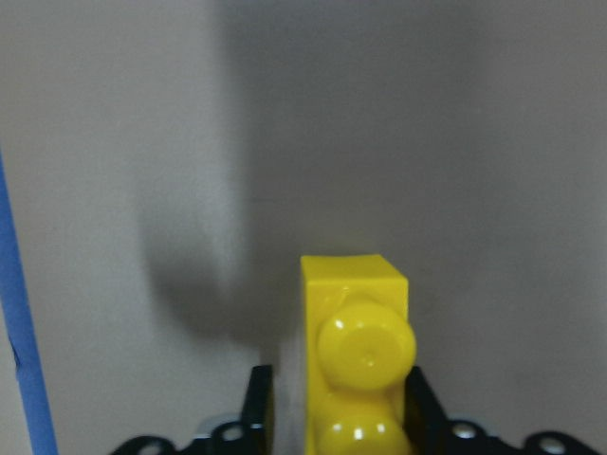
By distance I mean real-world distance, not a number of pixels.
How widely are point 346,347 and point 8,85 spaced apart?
0.143 meters

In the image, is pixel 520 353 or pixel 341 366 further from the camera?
pixel 520 353

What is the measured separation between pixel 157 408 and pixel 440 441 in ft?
0.364

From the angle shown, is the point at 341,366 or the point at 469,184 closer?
the point at 341,366

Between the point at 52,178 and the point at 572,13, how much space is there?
0.639 feet

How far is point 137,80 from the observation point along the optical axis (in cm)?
15.2

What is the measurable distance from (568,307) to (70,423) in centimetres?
20.1

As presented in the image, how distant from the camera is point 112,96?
0.500 ft

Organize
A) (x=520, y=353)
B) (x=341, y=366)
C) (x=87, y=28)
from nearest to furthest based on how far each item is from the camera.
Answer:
(x=341, y=366) → (x=87, y=28) → (x=520, y=353)

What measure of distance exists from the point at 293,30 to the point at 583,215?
0.130 metres

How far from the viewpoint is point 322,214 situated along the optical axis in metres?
0.163

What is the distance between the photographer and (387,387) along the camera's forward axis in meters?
0.115

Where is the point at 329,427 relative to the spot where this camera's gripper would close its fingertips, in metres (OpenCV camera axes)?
(-0.006, -0.004, -0.041)

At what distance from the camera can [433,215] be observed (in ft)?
0.544

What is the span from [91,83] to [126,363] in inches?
4.04

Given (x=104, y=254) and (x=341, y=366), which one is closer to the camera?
(x=341, y=366)

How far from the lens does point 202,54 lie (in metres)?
0.152

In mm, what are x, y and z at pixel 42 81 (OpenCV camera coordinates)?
(-90, -51, 150)

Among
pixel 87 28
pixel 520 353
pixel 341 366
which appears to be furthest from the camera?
pixel 520 353

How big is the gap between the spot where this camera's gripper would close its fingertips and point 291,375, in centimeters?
2.1

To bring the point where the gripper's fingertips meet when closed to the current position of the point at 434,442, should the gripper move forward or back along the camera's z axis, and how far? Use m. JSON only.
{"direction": "back", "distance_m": 0.047}

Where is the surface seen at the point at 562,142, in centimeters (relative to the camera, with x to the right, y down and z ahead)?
(9.6, -3.3, 16.5)

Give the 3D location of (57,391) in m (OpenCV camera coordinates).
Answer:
(-0.095, 0.062, 0.168)

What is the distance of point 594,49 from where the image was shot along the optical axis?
0.525ft

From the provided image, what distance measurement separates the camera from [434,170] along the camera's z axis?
16.3cm

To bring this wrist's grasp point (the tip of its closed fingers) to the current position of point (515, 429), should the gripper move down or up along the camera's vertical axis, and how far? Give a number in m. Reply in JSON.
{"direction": "down", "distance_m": 0.026}

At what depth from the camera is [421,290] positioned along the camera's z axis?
0.558ft
